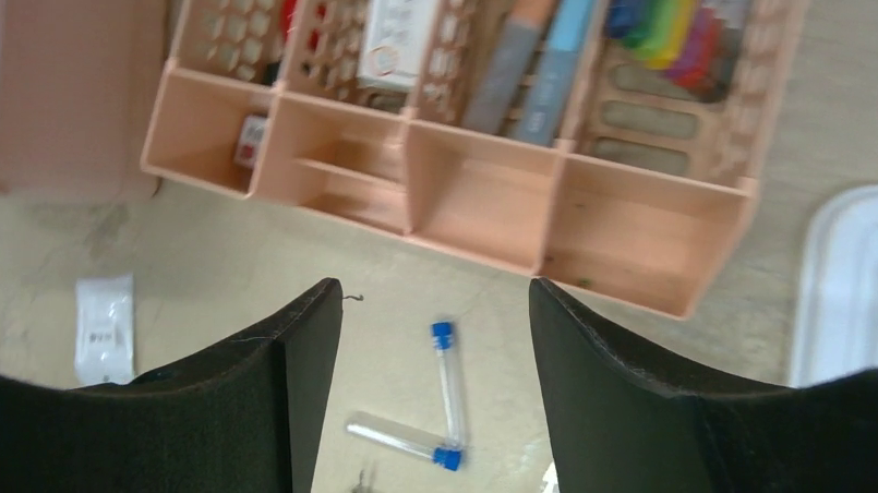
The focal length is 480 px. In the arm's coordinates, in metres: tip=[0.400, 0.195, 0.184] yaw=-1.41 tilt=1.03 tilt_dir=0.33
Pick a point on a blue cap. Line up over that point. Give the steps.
Blue cap: pixel (448, 457)
Where the gripper would land: (508, 288)
Gap right in the image ≈ -0.039 m
Gap up in the image ≈ -0.109 m
Image right, in the arm's axes = (cos(yaw), sin(yaw)) = (cos(-1.41), sin(-1.41)) = (0.160, -0.987)
Image up, in the arm's axes = (-sin(yaw), cos(yaw)) = (0.987, 0.160)
Move = gap right × image right + gap up × image up = -0.039 × (0.160, -0.987) + (-0.109) × (0.987, 0.160) = (-0.114, 0.021) m
New position = tip + move = (0.400, 0.195) + (-0.114, 0.021) = (0.286, 0.216) m
Length of the move = √((-0.114)² + 0.021²) = 0.116 m
Lined up to begin with (within 0.02 m)? 0.116 ≥ 0.02, so no
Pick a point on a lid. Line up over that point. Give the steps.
Lid: pixel (843, 329)
Where the gripper would land: (508, 288)
Gap right in the image ≈ 0.181 m
Gap up in the image ≈ -0.022 m
Image right, in the arm's axes = (cos(yaw), sin(yaw)) = (cos(-1.41), sin(-1.41)) = (0.160, -0.987)
Image up, in the arm's axes = (-sin(yaw), cos(yaw)) = (0.987, 0.160)
Move = gap right × image right + gap up × image up = 0.181 × (0.160, -0.987) + (-0.022) × (0.987, 0.160) = (0.007, -0.182) m
New position = tip + move = (0.400, 0.195) + (0.007, -0.182) = (0.407, 0.013) m
Length of the move = √(0.007² + (-0.182)²) = 0.182 m
Lined up to begin with (within 0.02 m)? 0.182 ≥ 0.02, so no
